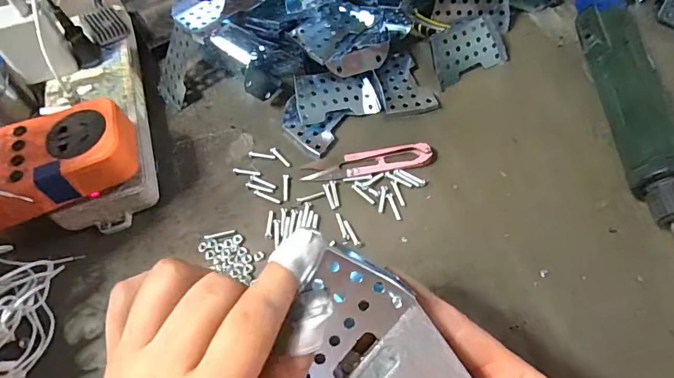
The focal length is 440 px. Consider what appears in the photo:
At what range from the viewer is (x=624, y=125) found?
0.334 metres

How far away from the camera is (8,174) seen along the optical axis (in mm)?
292

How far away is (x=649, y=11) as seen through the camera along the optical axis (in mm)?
412

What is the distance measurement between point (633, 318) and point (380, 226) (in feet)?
0.573

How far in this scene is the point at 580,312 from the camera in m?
0.288

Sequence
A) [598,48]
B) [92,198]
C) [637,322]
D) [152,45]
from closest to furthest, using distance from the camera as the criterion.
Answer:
[637,322]
[92,198]
[598,48]
[152,45]

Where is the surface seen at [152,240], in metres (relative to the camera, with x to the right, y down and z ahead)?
(-0.140, 0.039, 0.334)

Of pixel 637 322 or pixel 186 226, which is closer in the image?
pixel 637 322

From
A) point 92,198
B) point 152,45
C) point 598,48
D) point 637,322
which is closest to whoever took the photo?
point 637,322

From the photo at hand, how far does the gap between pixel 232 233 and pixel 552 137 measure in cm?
26.6

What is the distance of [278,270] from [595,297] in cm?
23.6

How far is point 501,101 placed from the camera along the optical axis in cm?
38.5

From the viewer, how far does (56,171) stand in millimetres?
290

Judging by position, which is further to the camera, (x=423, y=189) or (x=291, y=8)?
(x=291, y=8)

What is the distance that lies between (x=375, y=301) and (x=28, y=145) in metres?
0.269

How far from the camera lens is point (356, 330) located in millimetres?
190

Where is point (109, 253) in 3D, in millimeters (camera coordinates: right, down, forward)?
(-170, 48, 329)

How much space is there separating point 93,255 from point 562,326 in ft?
1.092

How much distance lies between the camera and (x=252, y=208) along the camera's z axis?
340 millimetres

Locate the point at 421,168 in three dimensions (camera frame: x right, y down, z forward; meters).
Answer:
(0.067, -0.016, 0.348)

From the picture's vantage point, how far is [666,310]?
0.946 feet

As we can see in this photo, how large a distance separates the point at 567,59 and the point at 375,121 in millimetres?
187
